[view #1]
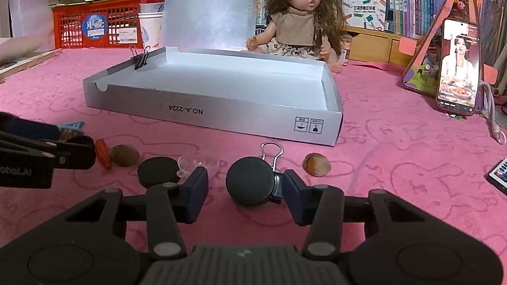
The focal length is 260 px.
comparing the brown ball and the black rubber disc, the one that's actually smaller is the brown ball.
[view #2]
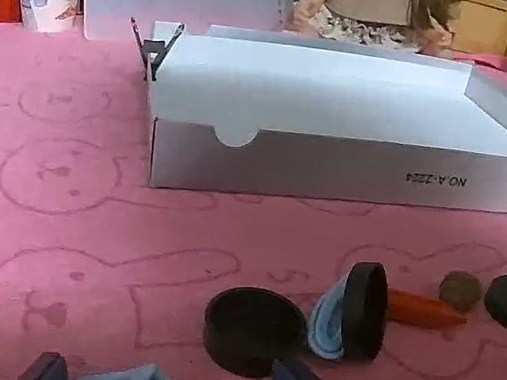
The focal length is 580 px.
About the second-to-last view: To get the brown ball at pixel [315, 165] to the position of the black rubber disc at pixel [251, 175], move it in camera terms 0.052 m to the left, 0.000 m down and 0.030 m back.
